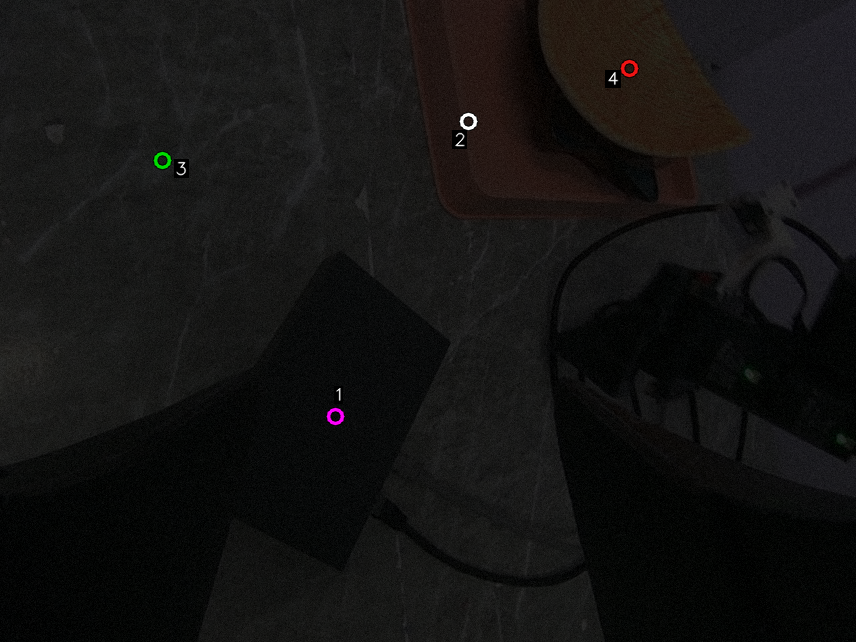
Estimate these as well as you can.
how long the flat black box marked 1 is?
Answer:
155 millimeters
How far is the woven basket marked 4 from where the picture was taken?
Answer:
485 millimeters
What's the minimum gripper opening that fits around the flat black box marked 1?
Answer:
101 millimeters
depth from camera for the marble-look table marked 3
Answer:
290 millimeters
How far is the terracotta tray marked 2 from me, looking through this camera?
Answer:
382 millimeters
